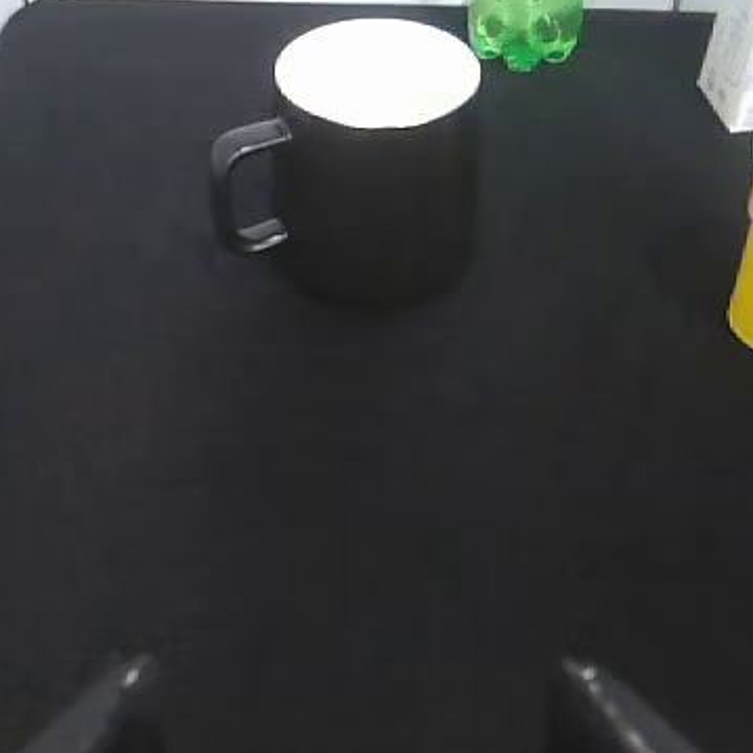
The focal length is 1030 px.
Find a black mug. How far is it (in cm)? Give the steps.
Pixel: (359, 149)
Edge pixels: (210, 158), (474, 167)
Apparent size = √((474 - 210)² + (167 - 158)²) = 264 px
True size ≈ 10.5 cm
Depth = focal length · true size / apparent size = 1030 · 10.5 / 264 = 41.0 cm
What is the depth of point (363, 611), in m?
0.34
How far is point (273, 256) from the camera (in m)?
0.46
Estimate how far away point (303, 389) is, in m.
0.41
